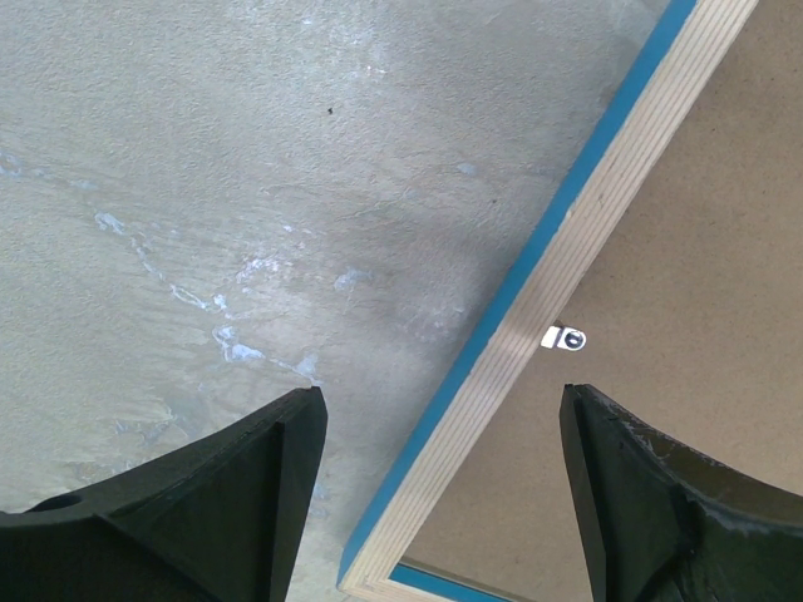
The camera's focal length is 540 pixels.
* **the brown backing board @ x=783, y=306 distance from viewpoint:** 190 millimeters.
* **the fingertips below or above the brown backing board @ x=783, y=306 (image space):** Below.
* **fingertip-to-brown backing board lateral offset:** 118 millimeters right.
